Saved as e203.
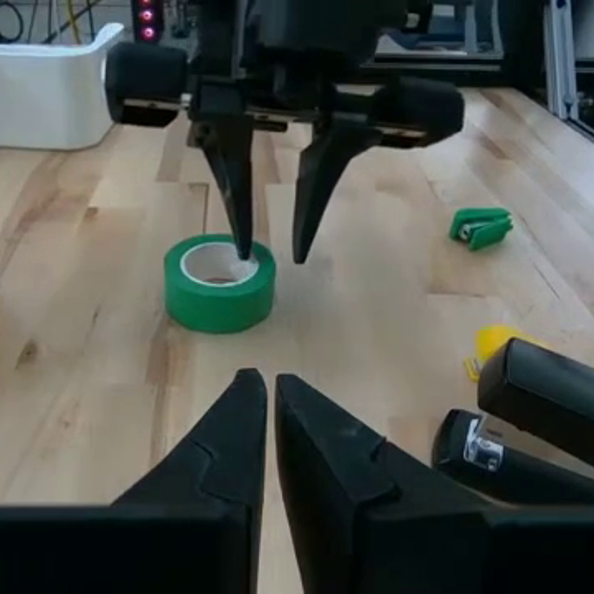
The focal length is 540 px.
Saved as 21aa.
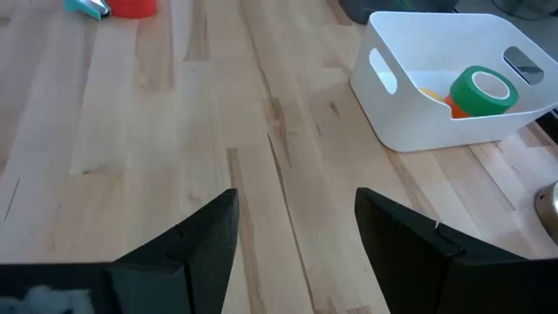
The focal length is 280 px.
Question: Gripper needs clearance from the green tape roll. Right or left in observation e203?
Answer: right

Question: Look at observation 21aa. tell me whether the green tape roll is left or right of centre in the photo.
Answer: right

